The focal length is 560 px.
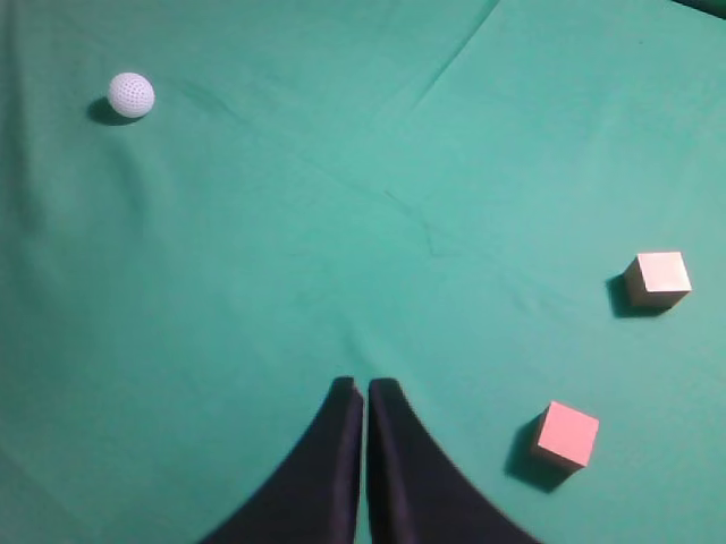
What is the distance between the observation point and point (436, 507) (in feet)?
0.234

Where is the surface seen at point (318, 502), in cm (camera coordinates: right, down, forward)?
(-0.6, 3.2, 7.2)

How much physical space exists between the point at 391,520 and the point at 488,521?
0.039 feet

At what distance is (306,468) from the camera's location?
0.080 metres

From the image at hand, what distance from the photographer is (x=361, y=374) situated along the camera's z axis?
0.370 m

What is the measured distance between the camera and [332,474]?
79 millimetres

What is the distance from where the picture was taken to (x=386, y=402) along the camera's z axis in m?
0.101

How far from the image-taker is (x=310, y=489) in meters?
0.075

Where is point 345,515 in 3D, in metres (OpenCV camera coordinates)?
(-0.003, 0.034, 0.071)

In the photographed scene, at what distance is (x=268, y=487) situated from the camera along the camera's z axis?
0.248ft

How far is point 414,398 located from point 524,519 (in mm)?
92

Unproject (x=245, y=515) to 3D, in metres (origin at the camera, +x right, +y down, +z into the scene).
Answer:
(-0.015, 0.032, 0.069)

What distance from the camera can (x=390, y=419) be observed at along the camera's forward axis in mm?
95

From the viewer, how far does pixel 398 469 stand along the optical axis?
8.0cm
